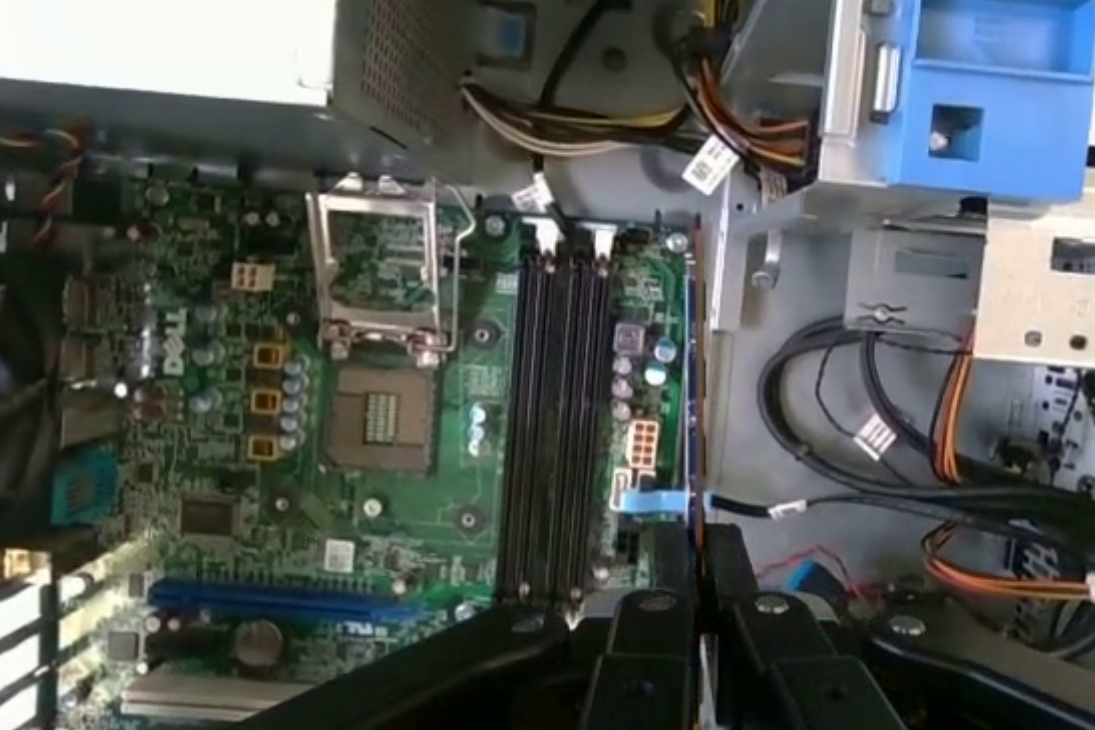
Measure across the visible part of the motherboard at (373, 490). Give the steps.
Physical size: about 20.4 cm
Opposite edges: (120, 483), (623, 497)
Size in the image = sqrt((623 - 120)^2 + (497 - 483)^2) = 503 px
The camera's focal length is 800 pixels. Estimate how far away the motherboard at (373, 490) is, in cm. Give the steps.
Depth = focal length * physical size / size in the image = 800 * 20.4 / 503 = 32.4 cm
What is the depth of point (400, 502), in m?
0.320
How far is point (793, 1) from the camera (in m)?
0.187
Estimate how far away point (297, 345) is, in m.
0.315
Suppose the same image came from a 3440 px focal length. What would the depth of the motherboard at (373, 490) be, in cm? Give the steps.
Depth = focal length * physical size / size in the image = 3440 * 20.4 / 503 = 139.5 cm
